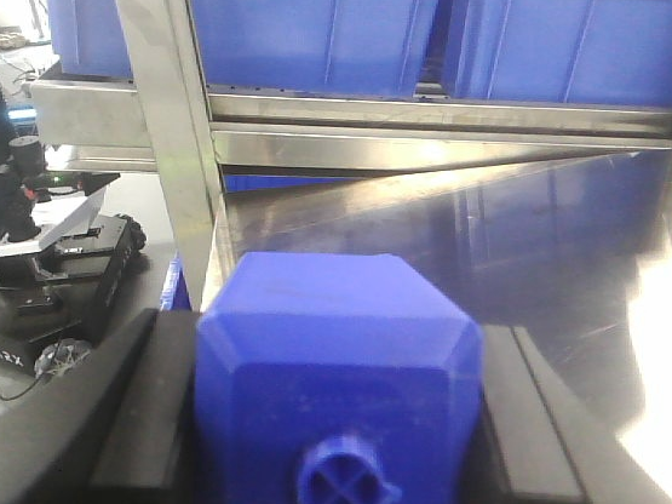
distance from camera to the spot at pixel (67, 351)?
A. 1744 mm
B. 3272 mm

A

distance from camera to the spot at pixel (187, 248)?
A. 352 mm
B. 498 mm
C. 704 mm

C

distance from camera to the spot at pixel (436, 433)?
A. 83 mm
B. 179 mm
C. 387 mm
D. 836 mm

A

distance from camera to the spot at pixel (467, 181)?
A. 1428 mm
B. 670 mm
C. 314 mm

B

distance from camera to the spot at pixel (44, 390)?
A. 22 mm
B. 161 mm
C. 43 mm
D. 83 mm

D

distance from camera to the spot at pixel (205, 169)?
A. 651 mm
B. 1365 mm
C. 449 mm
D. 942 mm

A

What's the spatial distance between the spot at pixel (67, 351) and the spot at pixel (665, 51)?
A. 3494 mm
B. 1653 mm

B

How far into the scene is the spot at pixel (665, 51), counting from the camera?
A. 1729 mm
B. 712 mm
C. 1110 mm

B

